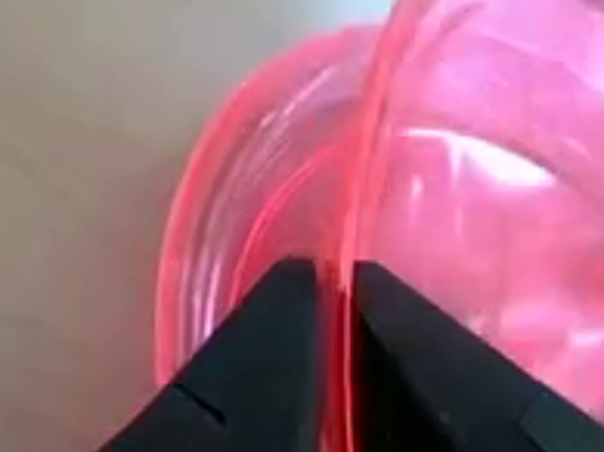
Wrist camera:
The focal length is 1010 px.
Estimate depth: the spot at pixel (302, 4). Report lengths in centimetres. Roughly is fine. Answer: 21 cm.
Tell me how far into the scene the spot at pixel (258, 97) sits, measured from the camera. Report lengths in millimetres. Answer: 172 mm.
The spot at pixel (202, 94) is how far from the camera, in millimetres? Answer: 186 mm.
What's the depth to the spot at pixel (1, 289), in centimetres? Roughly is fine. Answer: 15 cm.
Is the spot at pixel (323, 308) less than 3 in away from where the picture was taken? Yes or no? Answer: No.
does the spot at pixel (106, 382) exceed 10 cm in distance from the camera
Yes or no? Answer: Yes.
